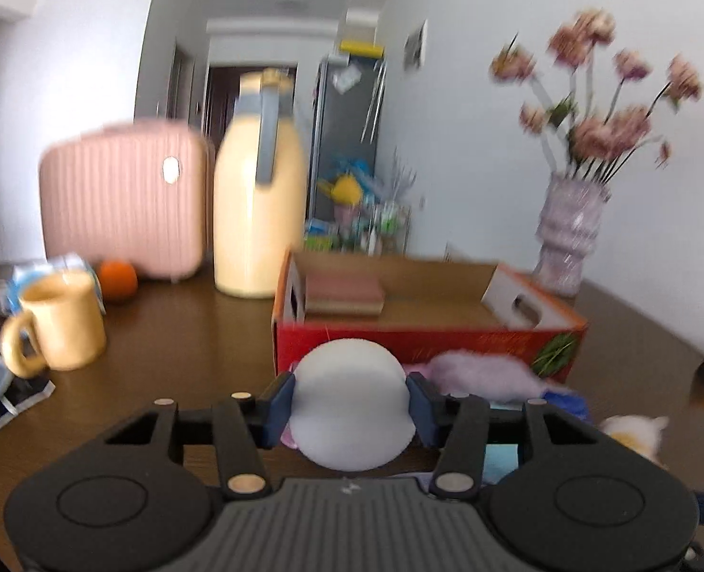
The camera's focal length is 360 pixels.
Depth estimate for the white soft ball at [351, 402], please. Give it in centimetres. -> 13.1 cm.
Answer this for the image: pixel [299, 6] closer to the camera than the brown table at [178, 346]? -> No.
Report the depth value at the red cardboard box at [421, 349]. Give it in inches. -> 11.8 in.
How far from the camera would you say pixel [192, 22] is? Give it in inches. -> 108.8 in.
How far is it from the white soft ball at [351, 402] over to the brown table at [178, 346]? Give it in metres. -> 0.290 m.
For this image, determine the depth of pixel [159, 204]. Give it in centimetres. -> 45.6 cm.
